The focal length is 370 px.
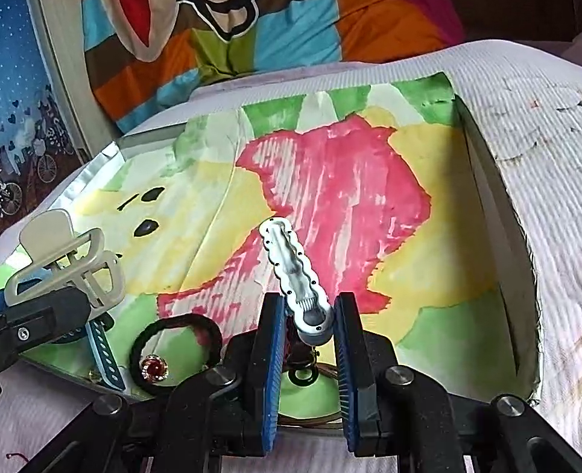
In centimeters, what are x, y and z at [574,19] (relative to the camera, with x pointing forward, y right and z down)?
(96.7, 114.6, -85.6)

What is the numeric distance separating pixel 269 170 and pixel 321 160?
0.04m

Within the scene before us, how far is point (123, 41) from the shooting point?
1086 millimetres

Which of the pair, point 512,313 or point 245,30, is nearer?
point 512,313

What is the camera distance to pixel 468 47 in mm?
339

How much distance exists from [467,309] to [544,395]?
0.190 ft

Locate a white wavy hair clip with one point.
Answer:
(294, 274)

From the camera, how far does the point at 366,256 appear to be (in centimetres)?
20.5

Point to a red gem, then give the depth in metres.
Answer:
(153,369), 0.175 metres

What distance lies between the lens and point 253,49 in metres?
1.06

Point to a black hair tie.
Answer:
(174,335)

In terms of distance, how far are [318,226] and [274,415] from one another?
166 millimetres

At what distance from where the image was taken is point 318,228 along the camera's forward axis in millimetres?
232

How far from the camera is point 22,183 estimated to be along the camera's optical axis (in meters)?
0.87

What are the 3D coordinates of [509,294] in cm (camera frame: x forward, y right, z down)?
(14.7, 10.0, 2.8)

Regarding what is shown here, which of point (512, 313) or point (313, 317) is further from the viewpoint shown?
point (512, 313)

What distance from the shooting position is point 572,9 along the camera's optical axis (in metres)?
0.95

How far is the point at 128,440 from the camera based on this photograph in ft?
0.21

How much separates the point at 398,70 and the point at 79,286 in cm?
35.1

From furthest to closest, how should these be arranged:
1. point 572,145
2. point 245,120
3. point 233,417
point 245,120
point 572,145
point 233,417
